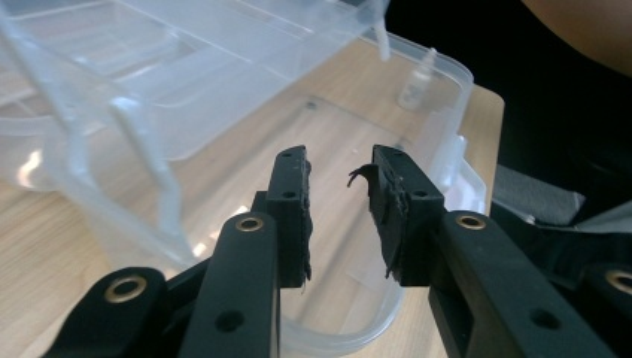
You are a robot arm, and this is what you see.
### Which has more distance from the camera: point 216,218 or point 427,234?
point 216,218

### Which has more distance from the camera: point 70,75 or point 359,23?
point 359,23

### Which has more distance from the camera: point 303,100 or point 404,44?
point 303,100

